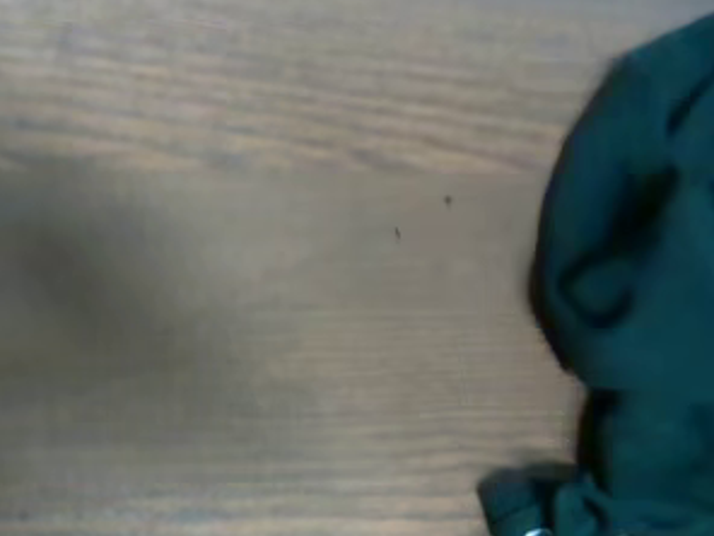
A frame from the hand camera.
What's the camera's distance to point column 6, row 66? A rough figure will do.
=> The camera sees point column 6, row 66 at a depth of 36cm.
how far away is point column 22, row 254 from point column 459, row 242
A rough figure will do.
=> The real-world distance between point column 459, row 242 and point column 22, row 254 is approximately 22cm.
depth of point column 712, row 493
A rough figure will do.
=> Along the camera's viewing axis, point column 712, row 493 is 38cm out.
Please determine whether point column 22, row 254 is closer to the camera than point column 157, row 6.
=> yes
how far is it point column 628, row 377 to point column 601, row 324
A rough figure will do.
=> The direct distance between point column 628, row 377 and point column 601, row 324 works out to 3cm.
